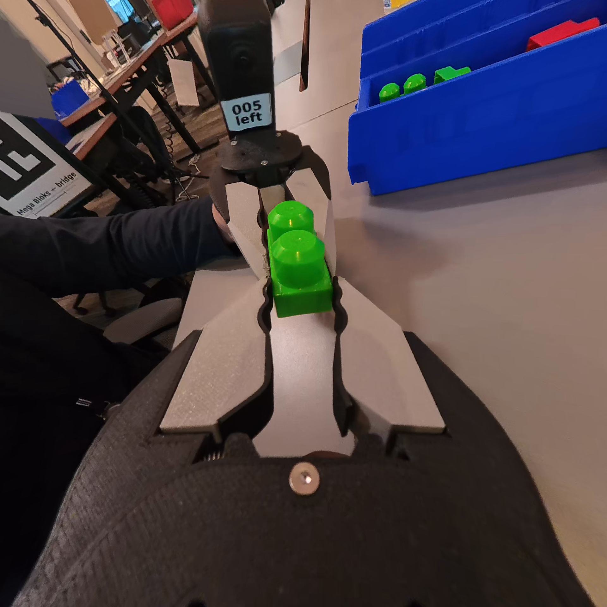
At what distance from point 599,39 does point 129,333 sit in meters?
0.740

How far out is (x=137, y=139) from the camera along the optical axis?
6.538 ft

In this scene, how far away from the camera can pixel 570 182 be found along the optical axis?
22.8cm

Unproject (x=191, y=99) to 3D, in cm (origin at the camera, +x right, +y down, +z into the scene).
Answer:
(-145.1, -263.9, 328.8)

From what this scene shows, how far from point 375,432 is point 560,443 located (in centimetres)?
16.6

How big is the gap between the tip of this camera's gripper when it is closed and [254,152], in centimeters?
13.7

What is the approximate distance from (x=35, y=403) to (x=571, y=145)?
619 mm

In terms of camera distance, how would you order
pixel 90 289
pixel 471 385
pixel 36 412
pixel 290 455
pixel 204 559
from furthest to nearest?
pixel 90 289, pixel 36 412, pixel 290 455, pixel 471 385, pixel 204 559

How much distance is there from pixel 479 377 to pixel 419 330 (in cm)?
5.2

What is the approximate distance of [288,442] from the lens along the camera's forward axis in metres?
0.210

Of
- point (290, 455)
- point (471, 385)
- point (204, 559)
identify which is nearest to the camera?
point (204, 559)

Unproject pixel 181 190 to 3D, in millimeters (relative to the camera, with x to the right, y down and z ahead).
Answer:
(-1156, -1069, 2415)

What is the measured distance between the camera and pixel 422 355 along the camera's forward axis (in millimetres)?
84

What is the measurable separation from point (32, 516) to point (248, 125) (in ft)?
1.490

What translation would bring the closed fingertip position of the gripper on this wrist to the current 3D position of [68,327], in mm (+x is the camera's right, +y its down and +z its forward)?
(-336, 49, 211)

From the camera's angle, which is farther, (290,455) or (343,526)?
(290,455)

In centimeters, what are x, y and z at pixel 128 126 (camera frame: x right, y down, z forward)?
(-113.0, -114.2, 164.7)

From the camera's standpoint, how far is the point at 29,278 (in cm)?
35.6

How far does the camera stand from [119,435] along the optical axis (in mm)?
60

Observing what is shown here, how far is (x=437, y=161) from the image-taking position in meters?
0.260

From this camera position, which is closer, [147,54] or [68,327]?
[68,327]

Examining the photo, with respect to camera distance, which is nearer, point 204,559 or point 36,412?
point 204,559

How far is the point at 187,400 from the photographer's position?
69 millimetres

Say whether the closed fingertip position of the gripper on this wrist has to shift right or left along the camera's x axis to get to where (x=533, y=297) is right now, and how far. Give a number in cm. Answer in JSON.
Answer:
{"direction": "right", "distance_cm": 17.6}

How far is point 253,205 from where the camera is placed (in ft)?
0.628

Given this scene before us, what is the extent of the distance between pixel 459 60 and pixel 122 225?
0.517m

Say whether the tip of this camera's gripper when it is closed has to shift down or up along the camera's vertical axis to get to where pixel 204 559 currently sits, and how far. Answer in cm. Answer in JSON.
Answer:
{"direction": "down", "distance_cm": 5.5}
